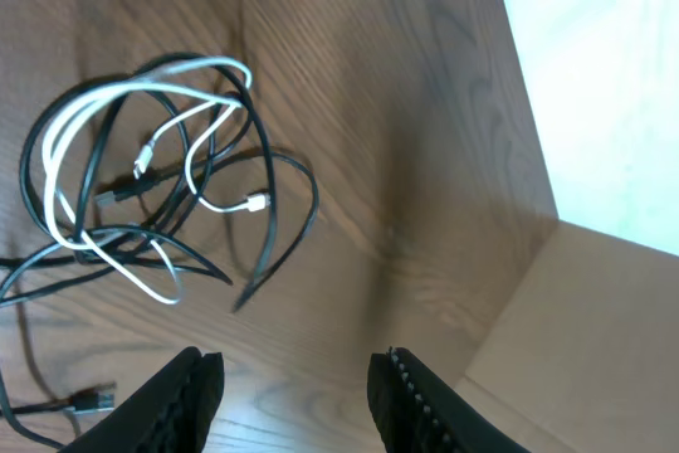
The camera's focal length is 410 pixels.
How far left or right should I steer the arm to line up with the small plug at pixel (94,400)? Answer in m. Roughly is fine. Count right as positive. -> -0.17
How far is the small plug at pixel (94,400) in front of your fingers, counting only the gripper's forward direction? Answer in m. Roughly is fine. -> 0.17
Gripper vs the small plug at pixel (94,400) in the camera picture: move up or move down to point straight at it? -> down
